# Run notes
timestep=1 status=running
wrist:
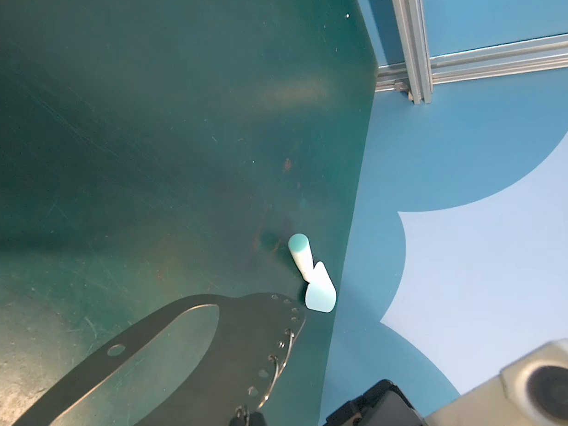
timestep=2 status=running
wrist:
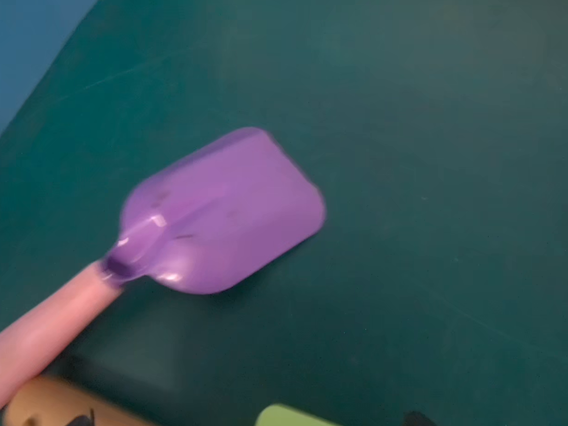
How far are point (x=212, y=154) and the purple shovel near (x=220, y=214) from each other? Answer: Approx. 3.2 centimetres
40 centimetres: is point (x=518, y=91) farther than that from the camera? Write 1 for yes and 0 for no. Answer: 0
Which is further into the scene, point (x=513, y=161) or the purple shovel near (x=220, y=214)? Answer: Point (x=513, y=161)
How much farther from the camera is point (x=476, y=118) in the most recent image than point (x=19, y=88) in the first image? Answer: 3.2 centimetres
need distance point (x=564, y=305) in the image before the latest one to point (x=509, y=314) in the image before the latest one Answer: Approx. 7.1 centimetres
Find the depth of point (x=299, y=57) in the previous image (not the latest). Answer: Approx. 39.2 centimetres
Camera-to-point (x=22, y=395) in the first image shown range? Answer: Approx. 14.7 centimetres
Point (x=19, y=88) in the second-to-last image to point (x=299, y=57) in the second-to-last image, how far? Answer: Approx. 30.6 centimetres
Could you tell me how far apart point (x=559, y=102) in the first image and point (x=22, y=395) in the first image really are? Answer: Approx. 78.7 centimetres
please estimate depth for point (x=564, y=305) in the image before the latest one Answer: Approx. 54.0 centimetres
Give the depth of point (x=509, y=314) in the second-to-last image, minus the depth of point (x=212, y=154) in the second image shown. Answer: 40.8 centimetres
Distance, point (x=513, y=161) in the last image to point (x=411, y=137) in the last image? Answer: Approx. 4.7 centimetres
